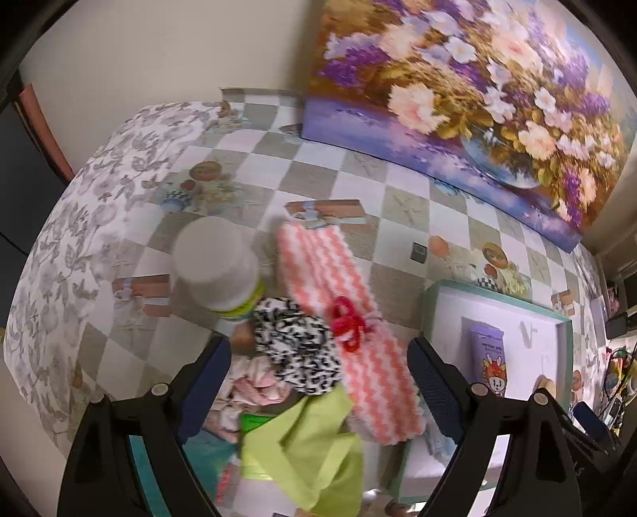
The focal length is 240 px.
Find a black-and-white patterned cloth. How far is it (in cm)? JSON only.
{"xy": [297, 343], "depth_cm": 17.8}
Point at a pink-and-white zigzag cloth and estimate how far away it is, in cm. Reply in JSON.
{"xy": [387, 391], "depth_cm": 20.1}
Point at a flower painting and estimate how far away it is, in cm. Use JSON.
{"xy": [458, 99], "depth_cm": 22.6}
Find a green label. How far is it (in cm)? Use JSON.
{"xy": [240, 307], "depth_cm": 18.4}
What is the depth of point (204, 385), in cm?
7.8
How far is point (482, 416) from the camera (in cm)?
5.5
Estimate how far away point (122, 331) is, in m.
0.207
